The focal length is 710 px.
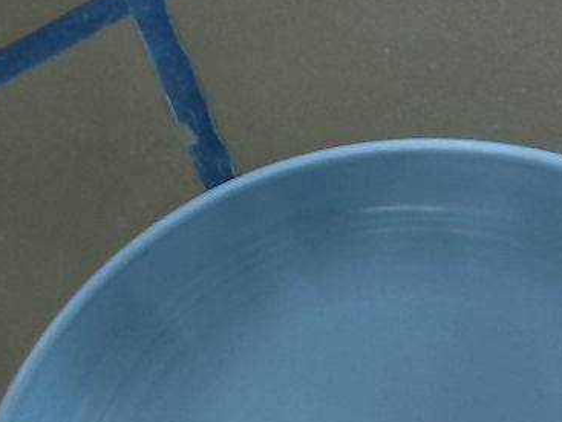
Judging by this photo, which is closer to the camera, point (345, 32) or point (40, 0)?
point (345, 32)

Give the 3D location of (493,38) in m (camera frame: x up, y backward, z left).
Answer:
(0.042, -0.171, -0.052)

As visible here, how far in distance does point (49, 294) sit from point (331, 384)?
80 millimetres

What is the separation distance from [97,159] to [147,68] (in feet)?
0.092

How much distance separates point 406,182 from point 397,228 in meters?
0.013

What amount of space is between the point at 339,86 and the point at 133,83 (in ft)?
0.184

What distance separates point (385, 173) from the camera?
14.9 cm

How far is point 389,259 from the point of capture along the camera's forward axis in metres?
0.161

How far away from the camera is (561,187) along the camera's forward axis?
13.9 cm

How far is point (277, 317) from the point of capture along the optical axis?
0.544 ft

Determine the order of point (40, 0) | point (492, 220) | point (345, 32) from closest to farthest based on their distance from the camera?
point (492, 220), point (345, 32), point (40, 0)

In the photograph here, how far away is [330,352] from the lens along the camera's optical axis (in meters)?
0.163

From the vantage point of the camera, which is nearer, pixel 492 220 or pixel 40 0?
pixel 492 220

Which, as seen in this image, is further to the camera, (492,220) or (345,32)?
(345,32)

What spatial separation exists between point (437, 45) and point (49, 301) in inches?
4.71

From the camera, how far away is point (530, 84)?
0.167 metres

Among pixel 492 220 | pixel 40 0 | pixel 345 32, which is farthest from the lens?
pixel 40 0

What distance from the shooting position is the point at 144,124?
19.2cm

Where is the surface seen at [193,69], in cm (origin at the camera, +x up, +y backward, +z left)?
(3.7, -19.1, 2.3)

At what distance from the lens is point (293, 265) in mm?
163

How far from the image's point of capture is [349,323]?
0.535 ft

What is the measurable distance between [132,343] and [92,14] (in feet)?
0.309

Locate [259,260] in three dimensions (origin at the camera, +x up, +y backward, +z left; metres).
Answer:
(-0.011, -0.162, 0.005)
